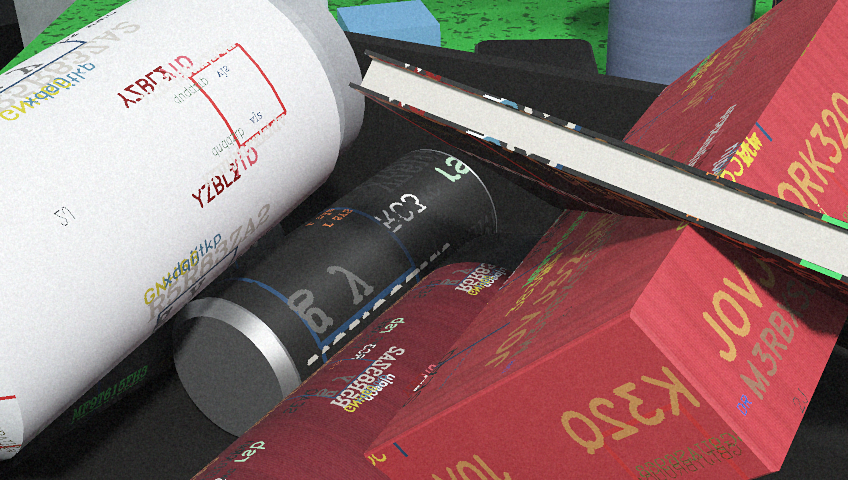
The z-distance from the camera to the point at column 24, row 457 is 321 millimetres.
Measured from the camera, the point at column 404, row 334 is 286 millimetres away.
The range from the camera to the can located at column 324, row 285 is 347 millimetres.
